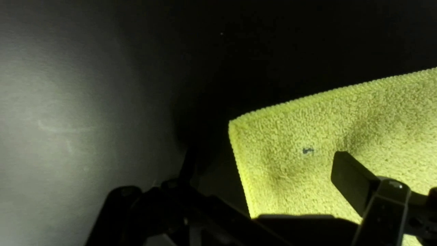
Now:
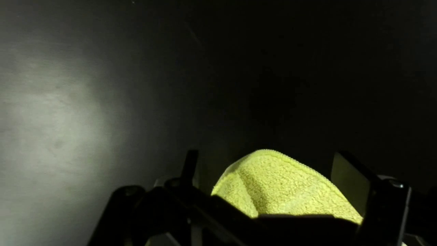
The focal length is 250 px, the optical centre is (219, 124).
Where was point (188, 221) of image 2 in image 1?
on the gripper
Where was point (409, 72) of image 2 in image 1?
out of view
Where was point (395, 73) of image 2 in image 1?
out of view
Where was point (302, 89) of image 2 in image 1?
out of view
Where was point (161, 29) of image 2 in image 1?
[407, 30]
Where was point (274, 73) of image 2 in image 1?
out of view
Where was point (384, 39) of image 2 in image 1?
out of view
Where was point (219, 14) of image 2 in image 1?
out of view
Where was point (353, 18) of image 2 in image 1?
out of view
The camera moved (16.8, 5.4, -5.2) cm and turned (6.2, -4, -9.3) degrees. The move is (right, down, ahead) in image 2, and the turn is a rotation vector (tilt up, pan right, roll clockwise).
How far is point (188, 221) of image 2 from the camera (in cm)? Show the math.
Match in image 1: it moves with the camera, so can't triangulate
Depth by eye ≈ 9.8 cm
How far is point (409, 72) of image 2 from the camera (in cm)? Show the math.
Match in image 1: out of view, so can't triangulate
Depth by eye ≈ 20.3 cm
